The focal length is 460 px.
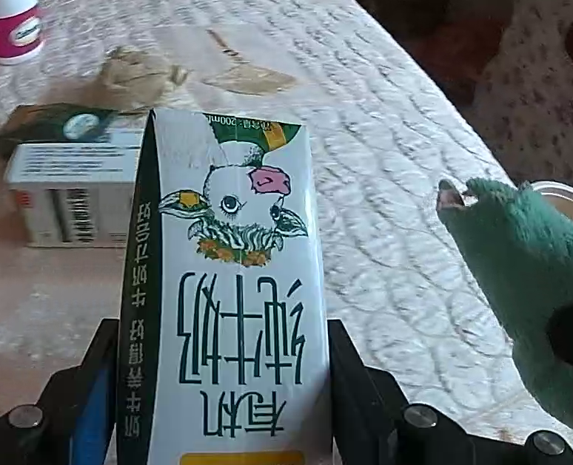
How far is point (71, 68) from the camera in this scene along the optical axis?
312 millimetres

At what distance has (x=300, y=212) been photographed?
0.114m

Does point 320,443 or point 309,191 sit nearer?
point 320,443

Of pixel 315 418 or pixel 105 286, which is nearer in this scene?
pixel 315 418

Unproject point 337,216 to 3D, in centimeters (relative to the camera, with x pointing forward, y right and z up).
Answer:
(27.2, 3.1, 0.9)

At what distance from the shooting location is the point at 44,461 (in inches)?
2.58

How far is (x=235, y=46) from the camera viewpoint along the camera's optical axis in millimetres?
369

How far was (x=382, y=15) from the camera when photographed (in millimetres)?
1323

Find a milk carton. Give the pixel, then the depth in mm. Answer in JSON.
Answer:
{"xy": [229, 321], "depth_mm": 97}

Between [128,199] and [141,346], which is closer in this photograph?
[141,346]

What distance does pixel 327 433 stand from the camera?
9.4cm

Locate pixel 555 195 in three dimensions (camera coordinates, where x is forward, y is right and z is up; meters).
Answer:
(0.491, 0.336, 0.041)

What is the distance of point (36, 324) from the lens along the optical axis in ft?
0.624

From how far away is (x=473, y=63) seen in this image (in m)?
1.161

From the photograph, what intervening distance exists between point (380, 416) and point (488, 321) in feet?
0.643

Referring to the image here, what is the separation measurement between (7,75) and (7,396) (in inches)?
10.12

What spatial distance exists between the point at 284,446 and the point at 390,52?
410mm

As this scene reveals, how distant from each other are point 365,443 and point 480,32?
139.7 centimetres
